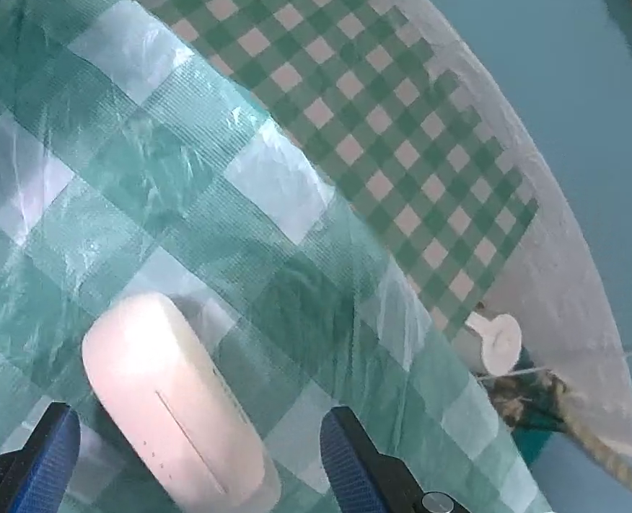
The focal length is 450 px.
- the spot at pixel (182, 123) observed depth: 13.4 cm.
- foreground pick, the spot at pixel (86, 255) vs the spot at pixel (310, 420): The spot at pixel (86, 255).
- estimated 3D distance, the spot at pixel (86, 471) to the spot at pixel (14, 470): 5.7 cm.
